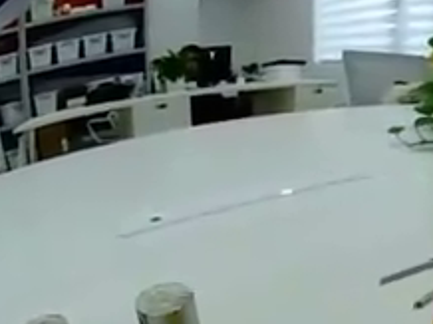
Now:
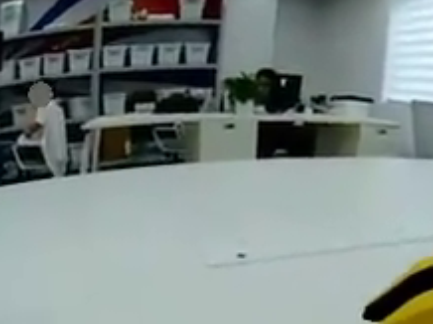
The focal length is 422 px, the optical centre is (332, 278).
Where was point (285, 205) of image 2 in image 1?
[209, 164]
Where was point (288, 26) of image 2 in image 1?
[213, 1]
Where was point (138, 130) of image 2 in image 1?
[72, 125]
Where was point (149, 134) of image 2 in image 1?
[84, 128]
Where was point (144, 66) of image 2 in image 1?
[71, 61]
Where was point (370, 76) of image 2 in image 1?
[300, 39]
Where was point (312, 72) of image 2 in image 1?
[241, 42]
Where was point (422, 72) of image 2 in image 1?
[352, 28]
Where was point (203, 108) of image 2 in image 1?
[134, 93]
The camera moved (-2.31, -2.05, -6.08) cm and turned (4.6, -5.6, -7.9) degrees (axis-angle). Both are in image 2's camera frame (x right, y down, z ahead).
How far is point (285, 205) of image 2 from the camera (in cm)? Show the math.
Match in image 1: (209, 164)
Lens distortion: too large to triangulate
Estimated depth: about 64.5 cm
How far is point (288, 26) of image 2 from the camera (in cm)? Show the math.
Match in image 1: (213, 1)
Lens distortion: too large to triangulate
Estimated depth: about 499.5 cm
